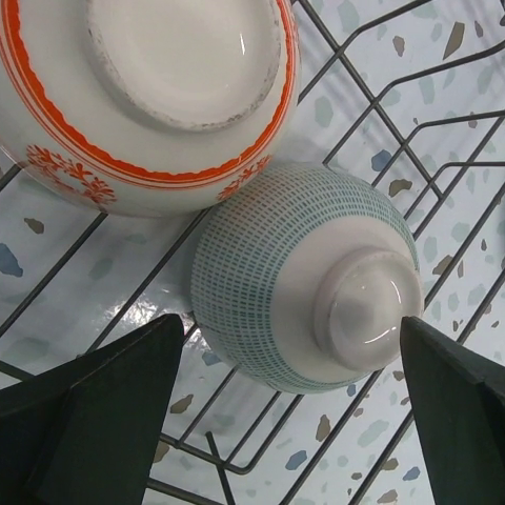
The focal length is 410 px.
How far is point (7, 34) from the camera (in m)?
0.098
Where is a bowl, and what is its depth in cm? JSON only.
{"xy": [307, 283], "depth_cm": 14.8}
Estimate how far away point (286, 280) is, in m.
0.149
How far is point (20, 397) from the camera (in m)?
0.075
